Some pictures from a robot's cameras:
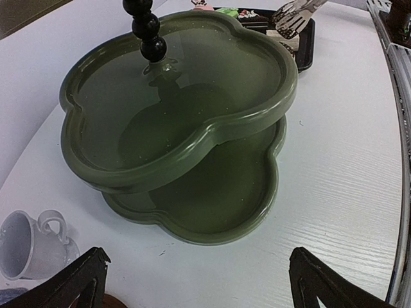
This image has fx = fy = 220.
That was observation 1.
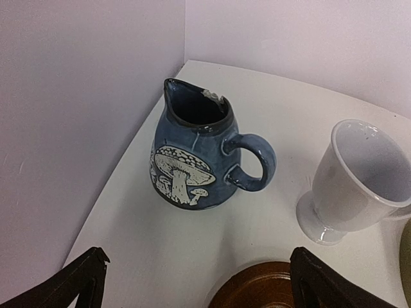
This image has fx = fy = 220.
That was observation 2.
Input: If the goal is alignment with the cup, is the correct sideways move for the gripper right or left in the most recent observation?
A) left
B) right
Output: B
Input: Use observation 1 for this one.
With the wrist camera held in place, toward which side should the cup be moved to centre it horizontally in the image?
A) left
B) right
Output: B
